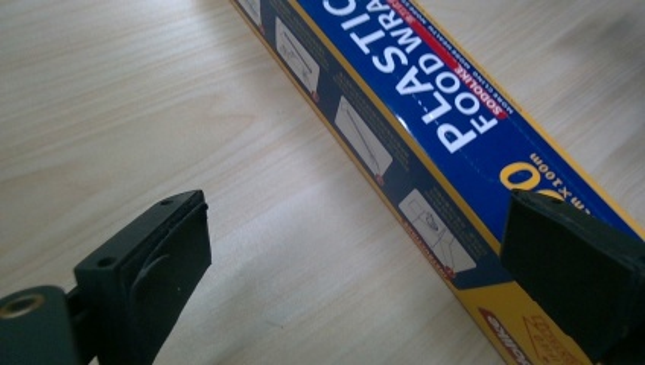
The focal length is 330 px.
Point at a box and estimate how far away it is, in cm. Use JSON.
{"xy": [440, 140], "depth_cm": 11.9}
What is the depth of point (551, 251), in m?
0.07
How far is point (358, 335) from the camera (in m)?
0.14
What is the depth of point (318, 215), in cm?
15.6
